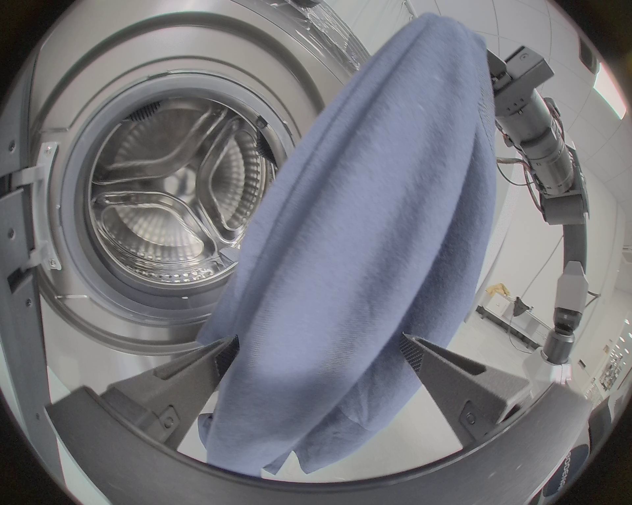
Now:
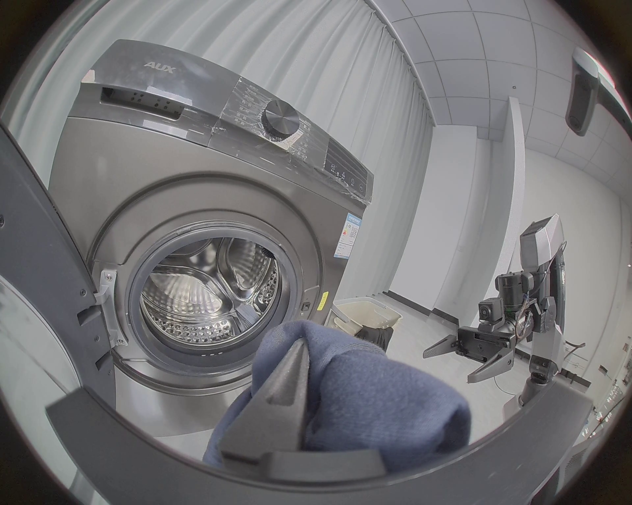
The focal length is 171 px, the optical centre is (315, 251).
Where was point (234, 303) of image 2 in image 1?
[217, 245]
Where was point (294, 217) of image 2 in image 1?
[305, 96]
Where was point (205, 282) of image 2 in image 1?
[183, 216]
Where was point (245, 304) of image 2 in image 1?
[231, 247]
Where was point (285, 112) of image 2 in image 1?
out of view
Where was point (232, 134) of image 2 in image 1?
out of view
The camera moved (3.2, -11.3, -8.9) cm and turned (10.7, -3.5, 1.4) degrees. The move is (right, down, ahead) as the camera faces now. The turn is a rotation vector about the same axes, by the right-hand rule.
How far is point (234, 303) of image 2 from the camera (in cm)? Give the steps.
Match in image 1: (217, 245)
Lens distortion: too large to triangulate
Depth by eye ≈ 59.9 cm
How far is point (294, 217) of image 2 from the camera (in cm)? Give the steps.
Match in image 1: (305, 96)
Lens distortion: too large to triangulate
Depth by eye ≈ 30.9 cm
